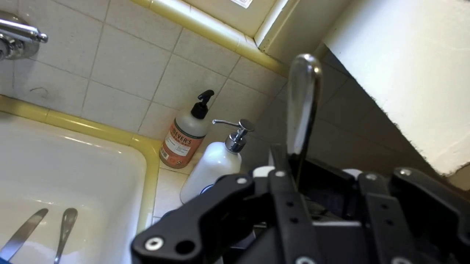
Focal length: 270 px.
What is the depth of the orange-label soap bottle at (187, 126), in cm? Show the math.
Physical span ≈ 6.4 cm
Edge pixels: (174, 119), (204, 136)
Span in the image = √((204 − 174)² + (136 − 119)²) = 34 px
Distance from the camera = focal length × physical span ÷ span in the image = 270 × 6.4 ÷ 34 = 50.8 cm
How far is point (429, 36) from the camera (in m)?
0.30
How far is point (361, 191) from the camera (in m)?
0.11
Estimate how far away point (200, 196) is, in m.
0.11
